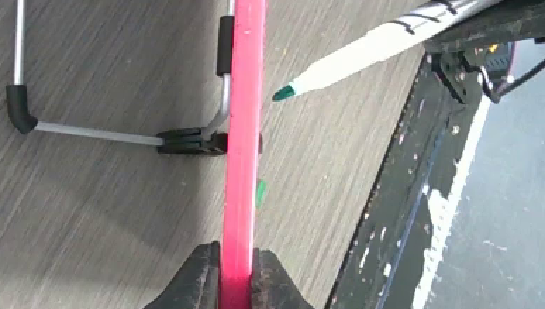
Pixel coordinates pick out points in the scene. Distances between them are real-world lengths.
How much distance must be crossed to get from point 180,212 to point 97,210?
2.40 inches

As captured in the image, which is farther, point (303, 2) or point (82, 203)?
point (303, 2)

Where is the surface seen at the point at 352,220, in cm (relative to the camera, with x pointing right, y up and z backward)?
(6.9, -5.8, -52.8)

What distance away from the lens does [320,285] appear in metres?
0.494

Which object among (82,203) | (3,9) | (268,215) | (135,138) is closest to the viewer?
(3,9)

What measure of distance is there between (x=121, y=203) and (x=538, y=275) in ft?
2.040

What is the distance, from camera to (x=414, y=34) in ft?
0.624

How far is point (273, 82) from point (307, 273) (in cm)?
15.2

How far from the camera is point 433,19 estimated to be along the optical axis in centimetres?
19.1

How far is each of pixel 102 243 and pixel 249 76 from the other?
0.258 meters

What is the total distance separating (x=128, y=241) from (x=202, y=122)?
9.7cm

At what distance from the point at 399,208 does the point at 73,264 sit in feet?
1.079

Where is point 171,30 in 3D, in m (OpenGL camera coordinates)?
(-0.066, 0.080, -0.398)

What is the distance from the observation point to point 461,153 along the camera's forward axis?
65.7cm

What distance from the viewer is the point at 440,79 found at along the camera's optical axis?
63.4 cm

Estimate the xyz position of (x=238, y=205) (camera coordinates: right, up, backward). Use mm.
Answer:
(-7, -10, -123)

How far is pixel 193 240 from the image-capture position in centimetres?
40.4

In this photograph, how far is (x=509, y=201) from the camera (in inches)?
29.03

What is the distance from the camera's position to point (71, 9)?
349 millimetres

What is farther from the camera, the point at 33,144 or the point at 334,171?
the point at 334,171

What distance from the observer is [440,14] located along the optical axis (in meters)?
0.191

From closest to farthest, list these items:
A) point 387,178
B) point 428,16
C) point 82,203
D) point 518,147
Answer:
point 428,16, point 82,203, point 387,178, point 518,147

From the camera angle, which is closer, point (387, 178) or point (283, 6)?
point (283, 6)
